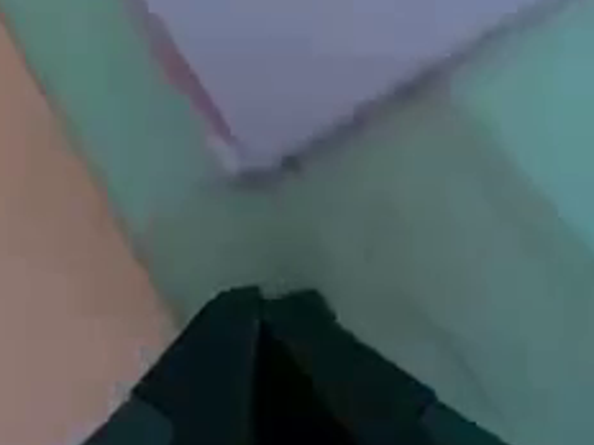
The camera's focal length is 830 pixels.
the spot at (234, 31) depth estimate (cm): 11
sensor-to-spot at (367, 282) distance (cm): 11
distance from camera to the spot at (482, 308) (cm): 11
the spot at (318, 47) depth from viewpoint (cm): 11
